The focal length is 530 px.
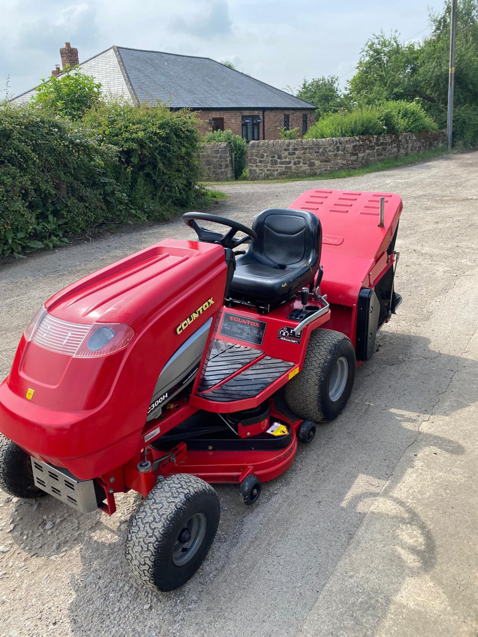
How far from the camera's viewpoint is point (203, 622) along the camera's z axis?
2260 millimetres

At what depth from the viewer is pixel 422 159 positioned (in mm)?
18375

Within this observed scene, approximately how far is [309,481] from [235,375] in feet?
2.49

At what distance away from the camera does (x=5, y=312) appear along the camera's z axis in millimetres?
6027

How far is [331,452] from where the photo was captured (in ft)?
11.0

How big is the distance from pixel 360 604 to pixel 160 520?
0.95 m

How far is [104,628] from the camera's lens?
7.39ft

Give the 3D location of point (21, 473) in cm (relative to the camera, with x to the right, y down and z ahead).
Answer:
(-117, 83, 282)

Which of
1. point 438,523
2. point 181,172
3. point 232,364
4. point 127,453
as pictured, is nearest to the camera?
point 127,453

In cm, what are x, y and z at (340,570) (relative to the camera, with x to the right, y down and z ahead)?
(48, 119, 248)

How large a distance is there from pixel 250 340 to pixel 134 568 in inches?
68.0

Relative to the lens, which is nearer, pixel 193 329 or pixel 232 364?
pixel 193 329

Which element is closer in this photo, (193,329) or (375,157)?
(193,329)

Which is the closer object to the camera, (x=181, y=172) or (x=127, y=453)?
(x=127, y=453)

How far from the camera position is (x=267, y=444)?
301 cm

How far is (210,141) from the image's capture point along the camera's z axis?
58.4ft

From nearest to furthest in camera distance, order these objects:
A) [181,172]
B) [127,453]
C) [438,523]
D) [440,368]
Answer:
[127,453] → [438,523] → [440,368] → [181,172]

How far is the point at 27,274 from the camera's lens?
24.2ft

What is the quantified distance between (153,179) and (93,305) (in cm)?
879

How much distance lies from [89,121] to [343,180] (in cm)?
718

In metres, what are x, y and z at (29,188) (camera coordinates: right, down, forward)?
(-3.29, -2.04, 8.24)

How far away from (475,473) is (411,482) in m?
0.40

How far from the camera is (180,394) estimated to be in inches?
110
